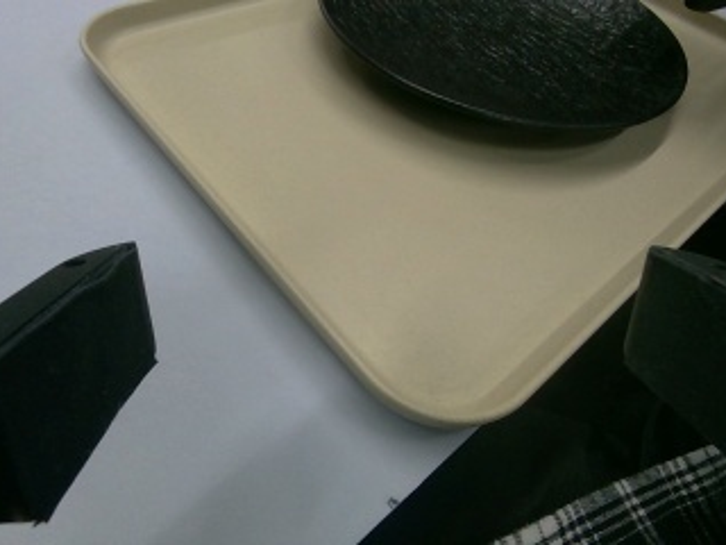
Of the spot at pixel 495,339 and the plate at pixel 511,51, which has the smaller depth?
The spot at pixel 495,339.
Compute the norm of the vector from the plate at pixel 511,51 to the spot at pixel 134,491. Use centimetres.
28 cm.
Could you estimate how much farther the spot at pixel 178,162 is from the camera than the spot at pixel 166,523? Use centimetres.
7 cm.
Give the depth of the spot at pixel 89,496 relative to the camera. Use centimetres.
13 cm.
